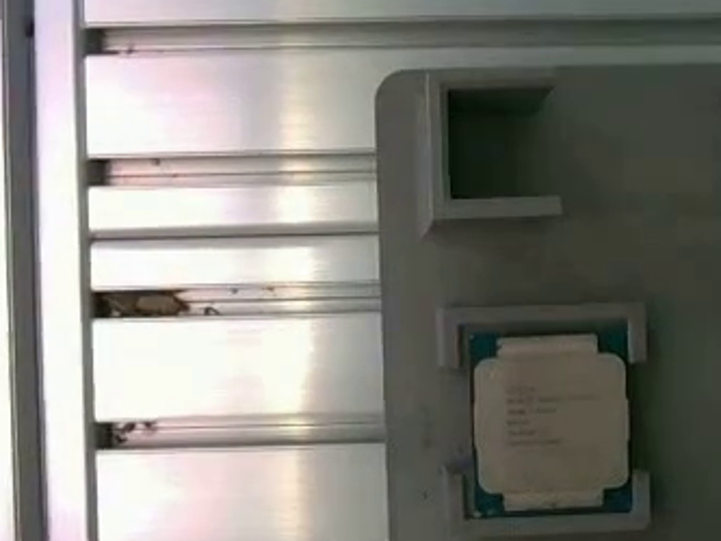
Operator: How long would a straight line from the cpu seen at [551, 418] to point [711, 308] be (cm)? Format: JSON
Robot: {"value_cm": 6.1}
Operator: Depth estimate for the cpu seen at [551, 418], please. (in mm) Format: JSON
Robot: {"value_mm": 237}
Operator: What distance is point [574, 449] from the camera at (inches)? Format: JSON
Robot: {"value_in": 9.3}
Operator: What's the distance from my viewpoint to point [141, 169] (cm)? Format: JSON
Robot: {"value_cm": 26.9}
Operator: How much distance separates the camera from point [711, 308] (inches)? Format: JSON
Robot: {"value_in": 9.8}
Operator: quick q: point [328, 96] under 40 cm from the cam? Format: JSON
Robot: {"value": true}
